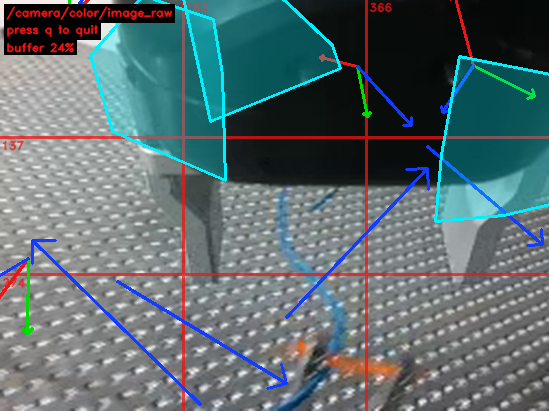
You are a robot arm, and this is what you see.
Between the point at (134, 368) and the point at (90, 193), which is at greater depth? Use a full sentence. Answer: Ranking the point at (134, 368) and the point at (90, 193) by depth, the farther comes out as the point at (90, 193).
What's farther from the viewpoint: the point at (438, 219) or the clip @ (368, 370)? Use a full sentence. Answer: When the point at (438, 219) and the clip @ (368, 370) are compared by camera distance, the farther is the point at (438, 219).
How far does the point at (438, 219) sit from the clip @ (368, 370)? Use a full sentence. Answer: The 3D distance between the clip @ (368, 370) and the point at (438, 219) comes to 25.8 centimeters.
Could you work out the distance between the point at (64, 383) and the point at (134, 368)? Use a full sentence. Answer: The distance of the point at (64, 383) from the point at (134, 368) is about 4.2 centimeters.
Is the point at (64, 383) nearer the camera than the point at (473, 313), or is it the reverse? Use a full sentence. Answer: Checking the point at (64, 383) against the point at (473, 313), the one with less depth is the point at (64, 383).
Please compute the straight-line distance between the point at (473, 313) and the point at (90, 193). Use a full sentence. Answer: The estimated distance from the point at (90, 193) to the point at (473, 313) is 32.9 centimeters.
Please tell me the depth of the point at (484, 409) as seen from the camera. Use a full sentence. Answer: The point at (484, 409) lies at roughly 44.3 centimeters from the camera.
